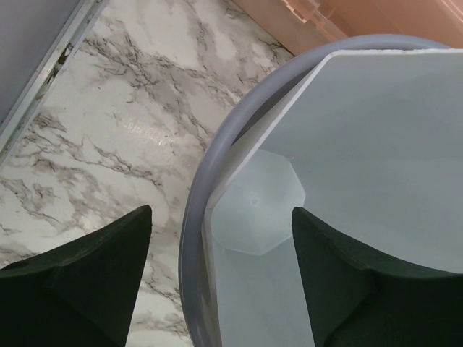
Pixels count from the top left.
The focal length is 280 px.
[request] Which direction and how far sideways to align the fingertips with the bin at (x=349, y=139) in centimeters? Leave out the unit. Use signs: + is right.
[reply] 11.7
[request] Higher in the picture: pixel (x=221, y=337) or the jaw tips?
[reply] the jaw tips
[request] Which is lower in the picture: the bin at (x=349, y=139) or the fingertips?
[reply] the fingertips
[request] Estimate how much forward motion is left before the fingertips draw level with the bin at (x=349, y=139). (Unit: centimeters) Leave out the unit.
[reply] 11.8
